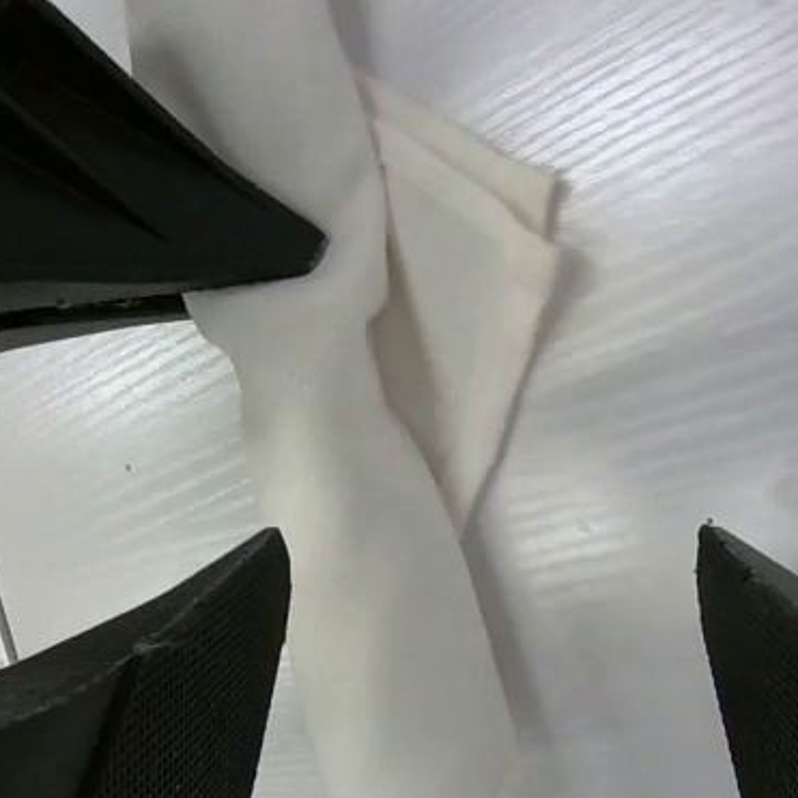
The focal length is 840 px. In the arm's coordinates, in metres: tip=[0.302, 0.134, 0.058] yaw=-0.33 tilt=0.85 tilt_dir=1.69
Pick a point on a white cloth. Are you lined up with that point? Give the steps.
White cloth: pixel (233, 33)
Where the gripper would land if lowered straight down: (592, 507)
Offset right in the image ≈ -0.082 m
Offset up in the image ≈ 0.112 m
Image right, in the arm's axes = (cos(yaw), sin(yaw)) = (cos(-0.33), sin(-0.33)) = (0.946, -0.324)
Image up, in the arm's axes = (-sin(yaw), cos(yaw)) = (0.324, 0.946)
Move = offset right × image right + offset up × image up = -0.082 × (0.946, -0.324) + 0.112 × (0.324, 0.946) = (-0.041, 0.133) m
Goal = tip + move = (0.302, 0.134) + (-0.041, 0.133) = (0.261, 0.267) m
Distance to move = √((-0.041)² + 0.133²) = 0.139 m
Lined up (within 0.02 m)? 0.139 ≥ 0.02, so no
